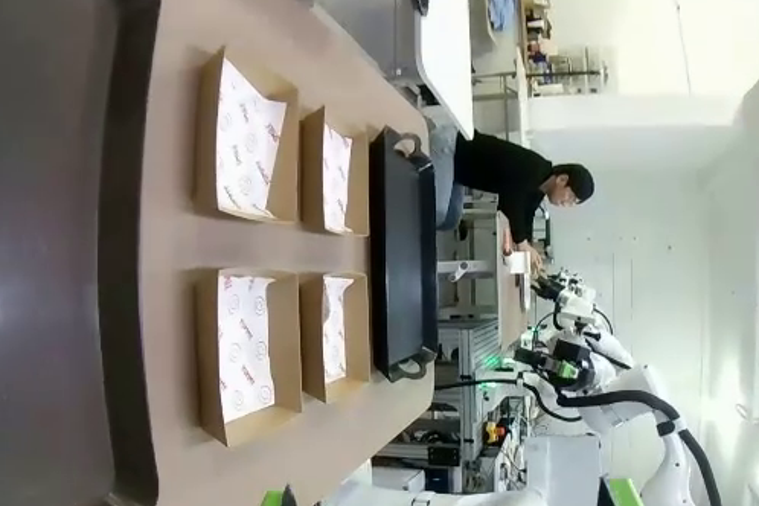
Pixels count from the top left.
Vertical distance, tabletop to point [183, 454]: 0.0 cm
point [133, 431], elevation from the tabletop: 1.7 cm
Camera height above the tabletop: 29.9 cm
